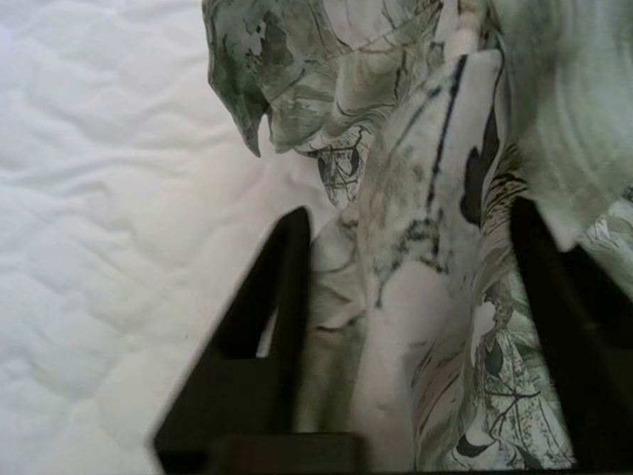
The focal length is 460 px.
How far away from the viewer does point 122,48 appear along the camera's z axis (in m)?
0.49

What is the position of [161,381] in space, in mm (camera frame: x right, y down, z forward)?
(-119, 112, 371)

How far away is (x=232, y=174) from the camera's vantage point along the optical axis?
0.42 m

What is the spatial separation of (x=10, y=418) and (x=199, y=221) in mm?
209

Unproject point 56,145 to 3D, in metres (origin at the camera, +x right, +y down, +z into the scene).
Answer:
(-0.247, -0.088, 0.469)

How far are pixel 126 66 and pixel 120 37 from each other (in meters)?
0.04

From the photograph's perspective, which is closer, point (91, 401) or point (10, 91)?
point (91, 401)

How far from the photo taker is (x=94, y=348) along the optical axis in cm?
39.1

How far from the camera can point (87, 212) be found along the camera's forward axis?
1.430 ft

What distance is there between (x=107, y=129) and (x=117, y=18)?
13.6 centimetres

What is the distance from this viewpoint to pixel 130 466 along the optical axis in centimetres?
35.5

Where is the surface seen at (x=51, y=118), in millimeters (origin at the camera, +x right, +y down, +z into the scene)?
(-257, -116, 482)

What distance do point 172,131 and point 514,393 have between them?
36.6 cm

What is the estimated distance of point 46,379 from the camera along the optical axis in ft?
1.29

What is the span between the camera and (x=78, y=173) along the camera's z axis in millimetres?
452

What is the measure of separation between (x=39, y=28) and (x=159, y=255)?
312 millimetres

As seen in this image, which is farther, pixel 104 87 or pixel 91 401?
pixel 104 87

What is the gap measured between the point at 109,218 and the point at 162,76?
0.490ft

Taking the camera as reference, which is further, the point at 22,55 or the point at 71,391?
the point at 22,55

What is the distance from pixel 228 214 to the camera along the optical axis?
40.4cm

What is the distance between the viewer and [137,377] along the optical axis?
1.234 feet
